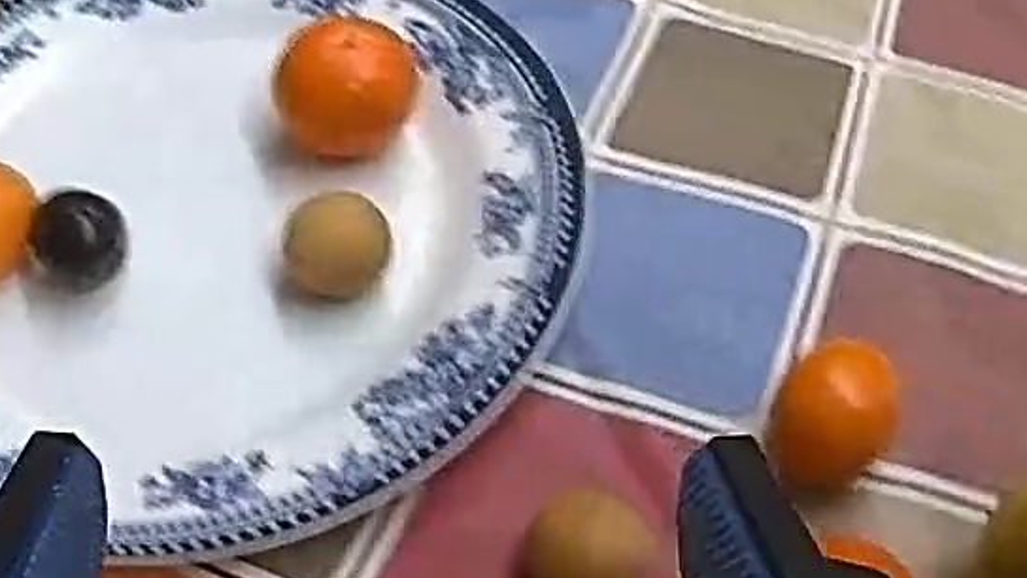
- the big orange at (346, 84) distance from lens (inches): 12.0
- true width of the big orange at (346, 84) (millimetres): 37
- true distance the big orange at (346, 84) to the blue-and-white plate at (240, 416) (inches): 3.6
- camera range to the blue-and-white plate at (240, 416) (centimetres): 26.6
